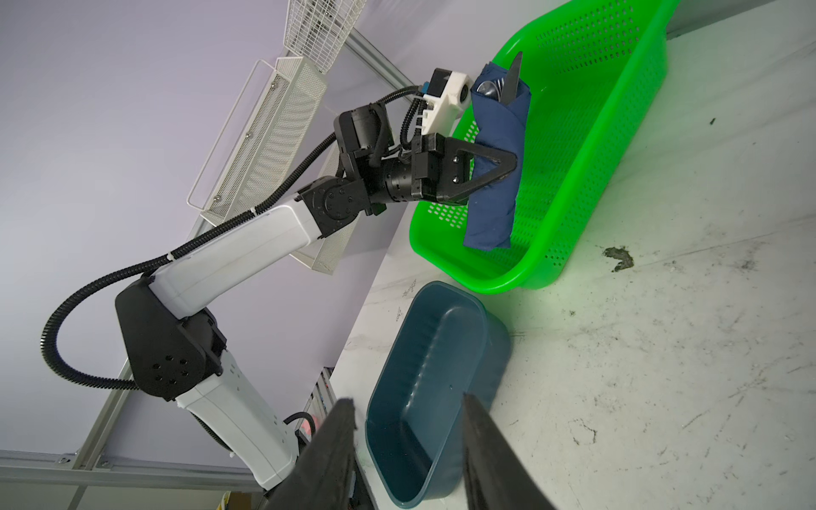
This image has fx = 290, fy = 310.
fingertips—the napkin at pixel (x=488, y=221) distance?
255 mm

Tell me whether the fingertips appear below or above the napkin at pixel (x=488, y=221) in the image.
below

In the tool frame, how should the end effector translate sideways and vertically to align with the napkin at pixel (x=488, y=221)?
98 mm to the right and 32 mm down

